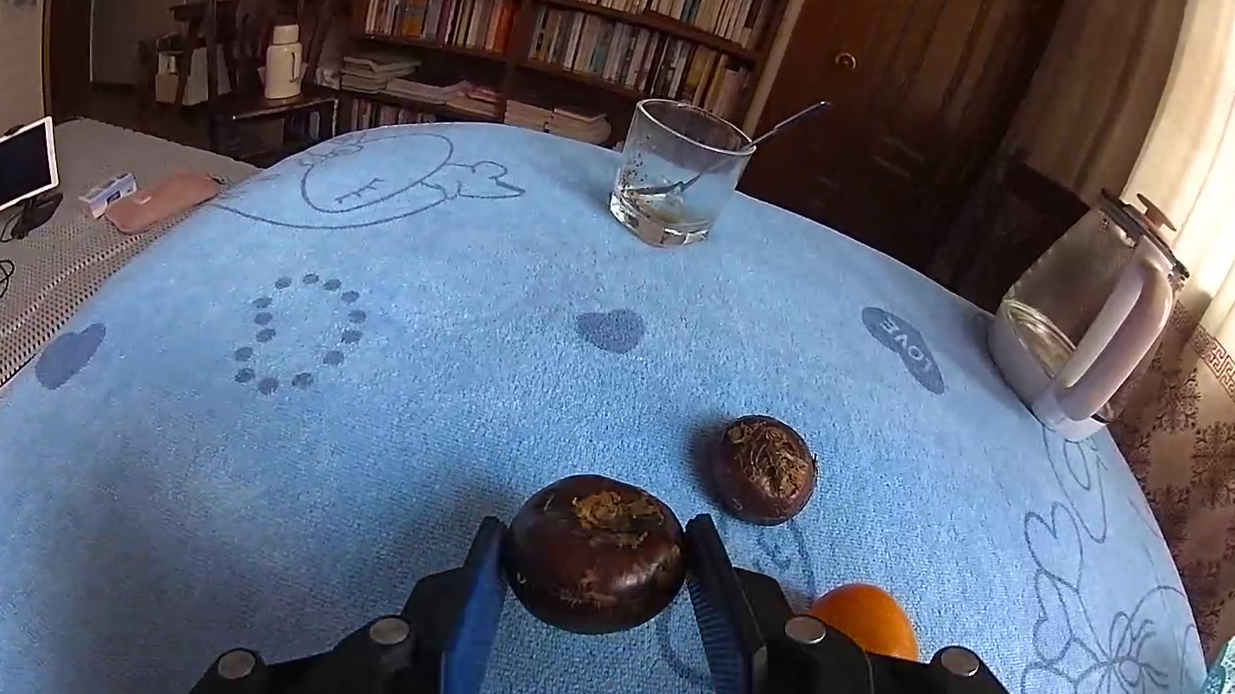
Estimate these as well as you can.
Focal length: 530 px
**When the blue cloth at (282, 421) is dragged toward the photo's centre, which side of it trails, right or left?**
left

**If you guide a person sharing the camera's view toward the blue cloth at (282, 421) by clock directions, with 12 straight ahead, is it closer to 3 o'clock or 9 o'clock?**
9 o'clock

